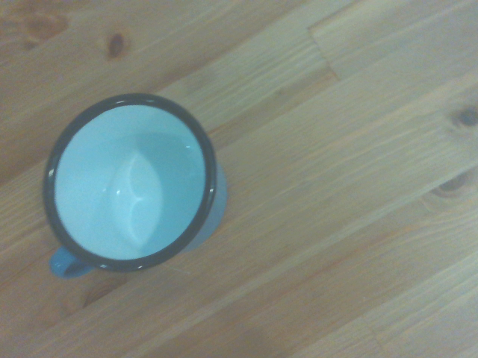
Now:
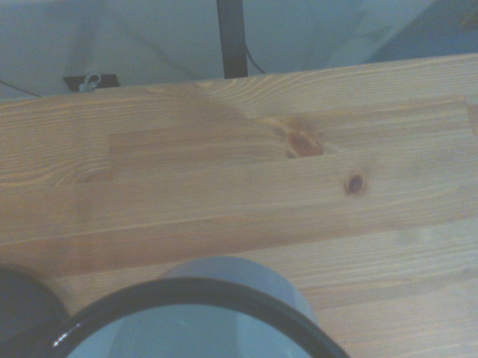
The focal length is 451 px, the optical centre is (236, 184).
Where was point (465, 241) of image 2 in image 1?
[269, 56]
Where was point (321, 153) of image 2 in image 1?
[66, 26]
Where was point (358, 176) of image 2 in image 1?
[118, 34]
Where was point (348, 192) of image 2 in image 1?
[109, 59]
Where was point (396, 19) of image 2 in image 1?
out of view
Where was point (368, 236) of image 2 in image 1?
hidden
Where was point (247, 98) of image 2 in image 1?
out of view
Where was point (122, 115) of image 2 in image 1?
out of view
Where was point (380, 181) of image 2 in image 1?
[145, 29]
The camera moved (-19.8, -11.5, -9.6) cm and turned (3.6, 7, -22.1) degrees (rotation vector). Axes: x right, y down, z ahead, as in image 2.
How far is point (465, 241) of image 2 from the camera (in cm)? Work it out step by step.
Same point in image 1: (269, 56)
Lens distortion: small
Corrected for the turn = (269, 56) rotated by (-3.6, -7, 22.1) degrees = (254, 97)
Parallax in x = 254 - 465 = -211 px
Pixels from centre = 254 - 236 = 18 px
Depth = (focal length * move right - pixels from centre * move ahead) / parallax = (451 * (-19.8) - 18 * (-9.6)) / (-211) = (-8929.8 - (-172.8)) / (-211) = -8757 / (-211) = 41.5 cm
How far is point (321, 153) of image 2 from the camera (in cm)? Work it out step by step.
Same point in image 1: (66, 26)
Lens distortion: small
Corrected for the turn = (66, 26) rotated by (-3.6, -7, 22.1) degrees = (76, -13)
Parallax in x = 76 - 321 = -245 px
Pixels from centre = 76 - 236 = -160 px
Depth = (focal length * move right - pixels from centre * move ahead) / parallax = (451 * (-19.8) - (-160) * (-9.6)) / (-245) = (-8929.8 - 1536) / (-245) = -10465.8 / (-245) = 42.7 cm
